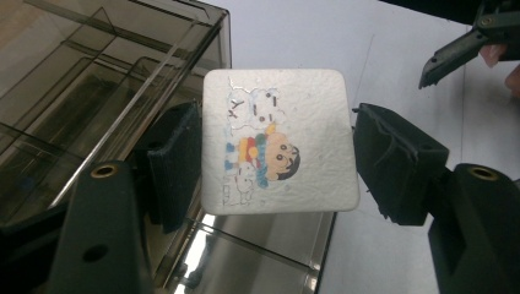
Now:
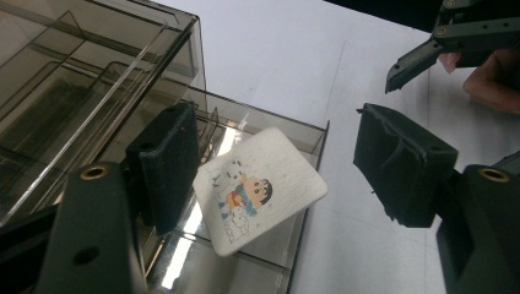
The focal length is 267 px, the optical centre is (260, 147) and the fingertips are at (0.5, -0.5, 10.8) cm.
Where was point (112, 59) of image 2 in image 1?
[141, 54]
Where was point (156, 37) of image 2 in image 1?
[186, 32]
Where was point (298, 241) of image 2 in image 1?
[326, 244]
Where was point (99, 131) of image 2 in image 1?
[133, 127]
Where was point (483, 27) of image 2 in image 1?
out of view
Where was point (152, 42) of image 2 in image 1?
[183, 38]
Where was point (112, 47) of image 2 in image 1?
[141, 43]
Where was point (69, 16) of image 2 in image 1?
[102, 12]
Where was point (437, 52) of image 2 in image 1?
[480, 43]
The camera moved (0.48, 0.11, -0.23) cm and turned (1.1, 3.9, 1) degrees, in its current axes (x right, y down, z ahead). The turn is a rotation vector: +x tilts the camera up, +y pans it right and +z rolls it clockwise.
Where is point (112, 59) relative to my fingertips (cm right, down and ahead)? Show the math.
Same point in image 1: (141, 54)
Lens distortion: small
With the camera's turn undone = (141, 54) rotated by (-1.1, -3.9, -1) degrees = (118, 59)
Disparity in x = 118 - 112 = 6 px, too small to triangulate
Depth ≈ 15.5 cm
Right of the camera = (x - centre x) · depth / focal length = (112 - 260) · 15.5 / 267 = -8.6 cm
Down from the camera = (y - centre y) · depth / focal length = (59 - 147) · 15.5 / 267 = -5.1 cm
Offset = (right, down, depth) - fingertips = (-8.6, -5.1, 15.5) - (0.5, -0.5, 10.8) = (-9.1, -4.6, 4.7) cm
Between the fingers? no
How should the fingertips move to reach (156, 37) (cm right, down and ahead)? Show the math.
Same point in image 1: (186, 32)
Lens distortion: small
With the camera's turn undone = (186, 32) rotated by (-1.1, -3.9, -1) degrees = (165, 37)
Disparity in x = 165 - 156 = 9 px, too small to triangulate
Depth ≈ 11.3 cm
Right of the camera = (x - centre x) · depth / focal length = (156 - 260) · 11.3 / 267 = -4.4 cm
Down from the camera = (y - centre y) · depth / focal length = (37 - 147) · 11.3 / 267 = -4.7 cm
Offset = (right, down, depth) - fingertips = (-4.4, -4.7, 11.3) - (0.5, -0.5, 10.8) = (-4.9, -4.2, 0.5) cm
Between the fingers? no
